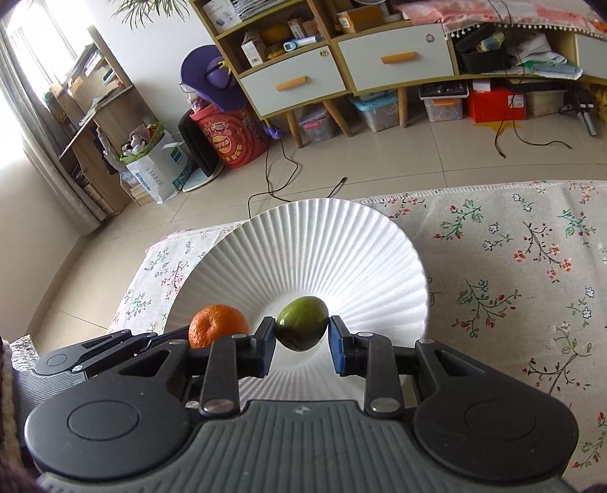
For the point at <267, 212> versus the point at <206, 483>, closer to the camera is the point at <206, 483>.
The distance from the camera to the point at <448, 379> is 61 millimeters.
Of the point at <483, 109> and the point at <109, 317>, the more distant from the viewpoint is the point at <109, 317>.
Looking through the camera, the point at <499, 77> is about 606 millimeters away.
From the viewpoint of this photo, the point at <281, 383> is 178 millimeters away.
